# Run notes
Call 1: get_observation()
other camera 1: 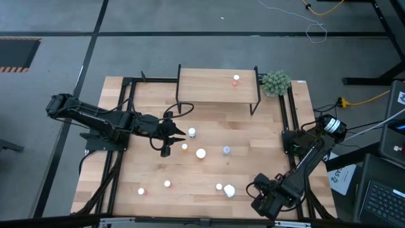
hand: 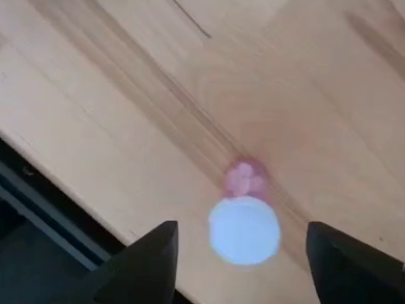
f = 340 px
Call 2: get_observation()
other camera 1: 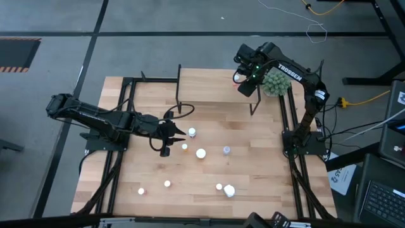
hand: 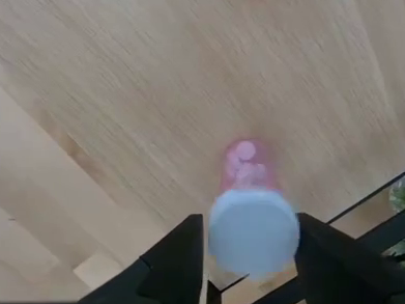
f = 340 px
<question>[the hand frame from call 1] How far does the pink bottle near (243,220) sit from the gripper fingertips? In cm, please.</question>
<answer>1.3</answer>
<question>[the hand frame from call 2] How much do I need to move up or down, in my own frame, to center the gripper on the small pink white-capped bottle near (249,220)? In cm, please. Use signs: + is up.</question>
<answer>+1.1</answer>
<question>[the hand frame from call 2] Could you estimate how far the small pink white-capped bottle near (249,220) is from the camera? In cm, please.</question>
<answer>9.4</answer>
